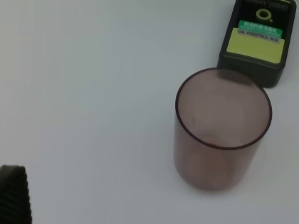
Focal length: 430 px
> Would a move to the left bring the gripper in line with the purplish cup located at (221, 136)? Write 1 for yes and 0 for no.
0
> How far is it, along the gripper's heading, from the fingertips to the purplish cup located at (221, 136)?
Roughly 23 centimeters ahead of the tips.
